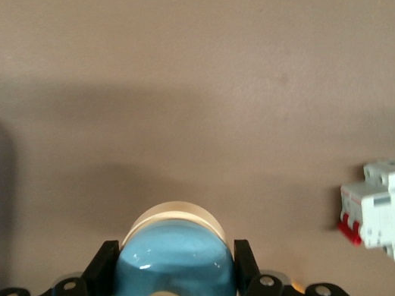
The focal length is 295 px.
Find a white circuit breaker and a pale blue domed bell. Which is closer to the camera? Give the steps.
White circuit breaker: pixel (393, 209), depth ≈ 23.7 cm
Pale blue domed bell: pixel (175, 272), depth ≈ 12.1 cm
Depths: 12.1 < 23.7
Closer to the camera: pale blue domed bell
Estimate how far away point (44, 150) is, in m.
0.259
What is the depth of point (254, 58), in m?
0.248
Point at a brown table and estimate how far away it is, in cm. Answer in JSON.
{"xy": [193, 60], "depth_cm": 24.7}
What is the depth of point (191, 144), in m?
0.260
